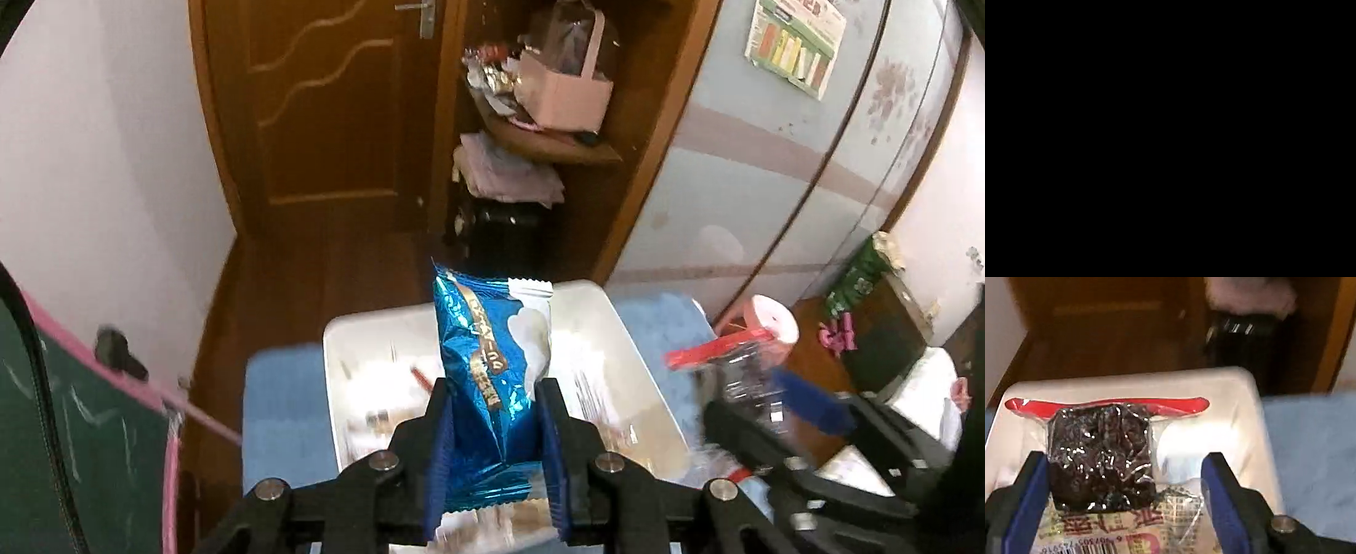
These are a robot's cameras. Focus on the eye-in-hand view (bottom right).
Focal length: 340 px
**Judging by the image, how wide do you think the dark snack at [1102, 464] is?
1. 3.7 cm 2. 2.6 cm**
1

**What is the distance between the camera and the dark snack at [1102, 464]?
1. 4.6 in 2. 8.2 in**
1

